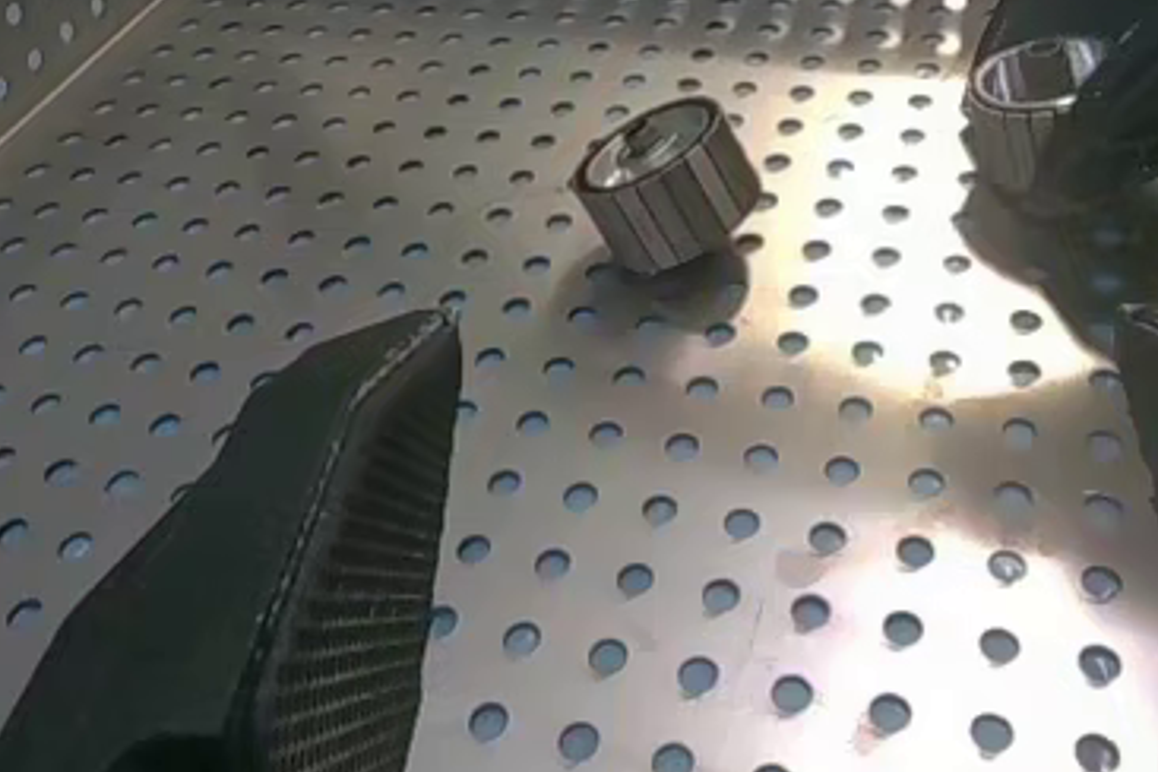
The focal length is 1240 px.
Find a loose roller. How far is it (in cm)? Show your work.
Pixel: (662, 185)
Edge pixels: (596, 224), (743, 151)
Size in pixels = sqrt((743 - 596)^2 + (224 - 151)^2) = 164 px
Physical size: about 3.5 cm
Distance = focal length * physical size / size in pixels = 1240 * 3.5 / 164 = 26.5 cm
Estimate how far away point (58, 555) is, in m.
0.232
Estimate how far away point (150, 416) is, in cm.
25.8
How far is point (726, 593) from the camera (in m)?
0.209
